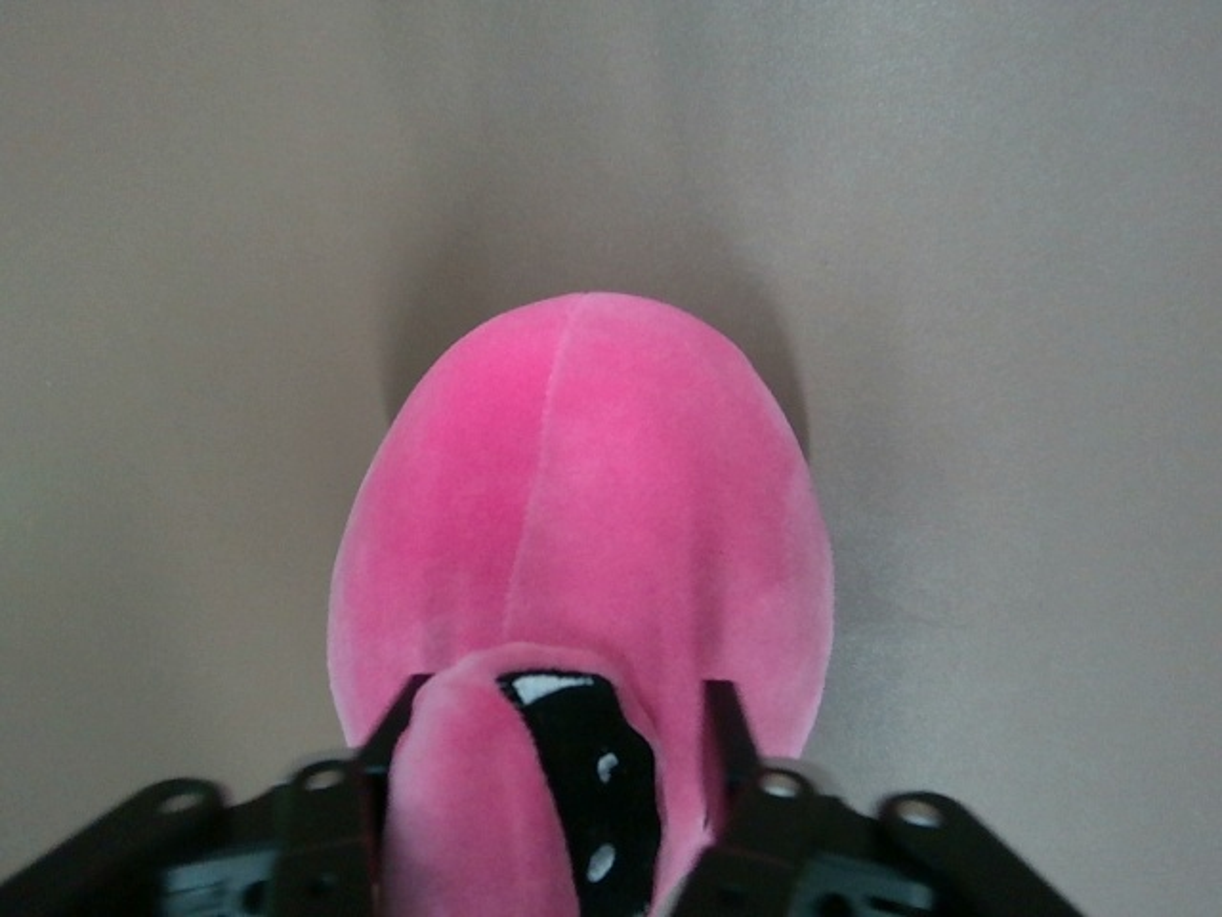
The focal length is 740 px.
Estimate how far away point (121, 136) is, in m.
0.256
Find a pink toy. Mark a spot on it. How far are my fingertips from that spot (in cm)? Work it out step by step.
Where the fingertips would meet: pixel (570, 746), depth ≈ 16.4 cm
Pink toy: pixel (587, 535), depth ≈ 14.7 cm
Forward = object depth - fingertip depth = 14.7 - 16.4 = -1.7 cm
Right of the fingertips ≈ 0.4 cm
Down from the fingertips ≈ -4.9 cm
Total distance = √(forward² + right² + down²) = √((-1.7)² + 0.4² + (-4.9)²) = 5.2 cm
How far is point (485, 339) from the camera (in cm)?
17.6
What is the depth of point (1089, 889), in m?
0.269
